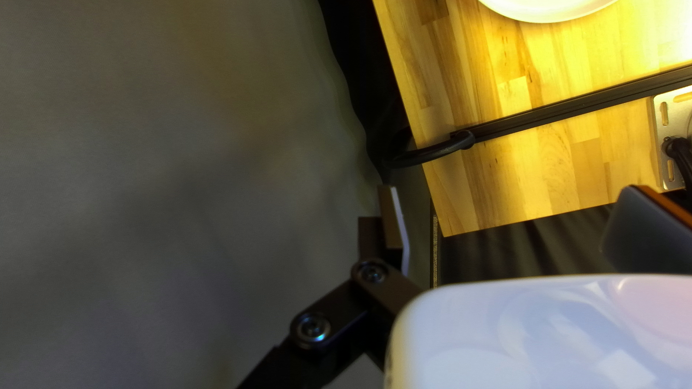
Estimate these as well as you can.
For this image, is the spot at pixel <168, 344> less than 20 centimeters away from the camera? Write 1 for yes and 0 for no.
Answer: 0
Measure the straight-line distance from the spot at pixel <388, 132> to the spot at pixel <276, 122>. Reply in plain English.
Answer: The segment joining the spot at pixel <388, 132> and the spot at pixel <276, 122> has a length of 19 centimeters.
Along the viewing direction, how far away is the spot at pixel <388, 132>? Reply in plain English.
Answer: From where the picture was taken, the spot at pixel <388, 132> is about 55 centimeters away.
